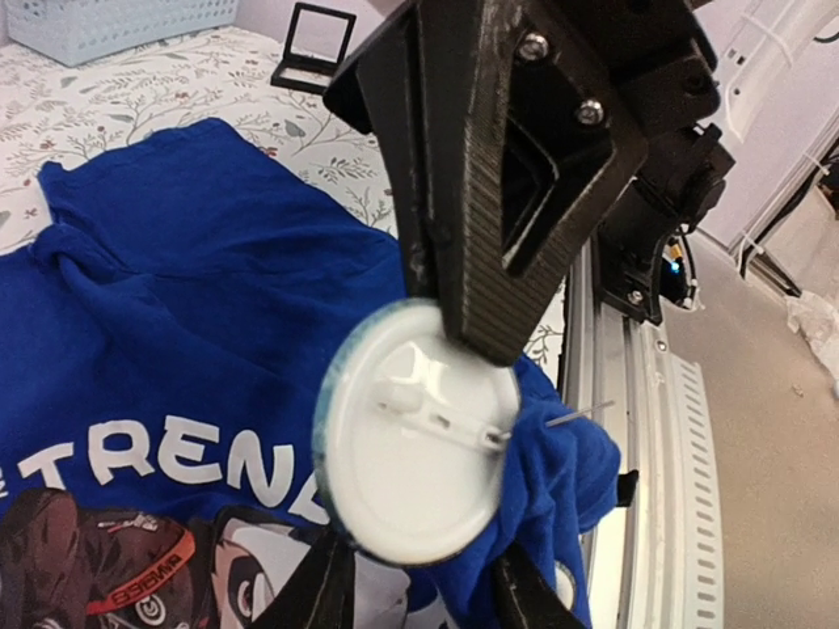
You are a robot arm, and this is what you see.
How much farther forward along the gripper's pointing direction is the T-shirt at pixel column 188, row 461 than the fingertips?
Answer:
Roughly 5.2 cm ahead of the tips.
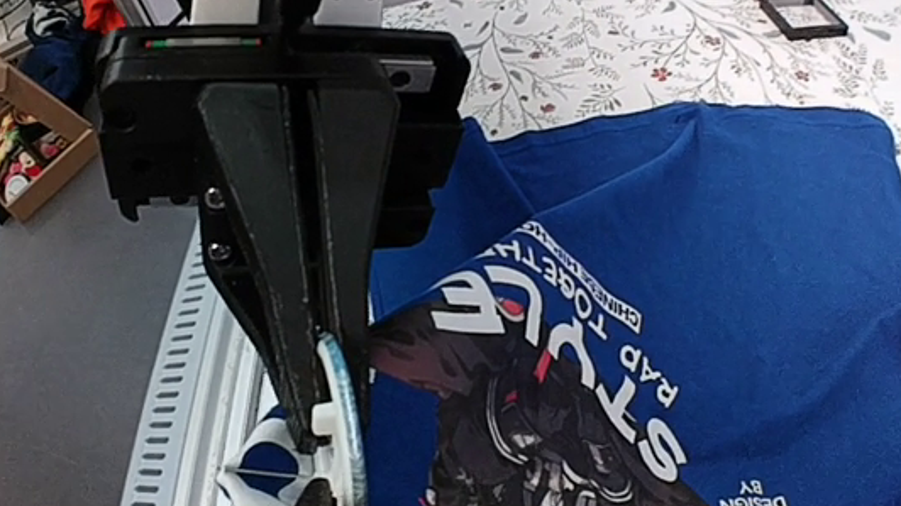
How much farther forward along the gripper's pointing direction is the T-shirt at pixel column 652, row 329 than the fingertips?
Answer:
Roughly 16.6 cm ahead of the tips.
